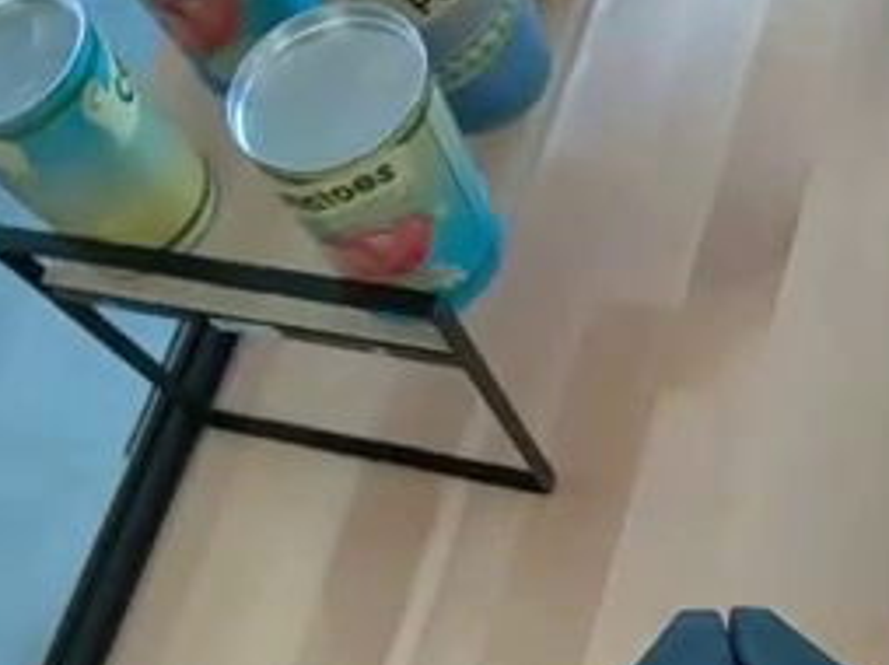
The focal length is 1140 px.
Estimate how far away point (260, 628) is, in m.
0.566
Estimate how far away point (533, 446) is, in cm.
52.4
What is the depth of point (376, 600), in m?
0.560
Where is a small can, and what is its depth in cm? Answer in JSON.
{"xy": [341, 124], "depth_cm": 36.0}
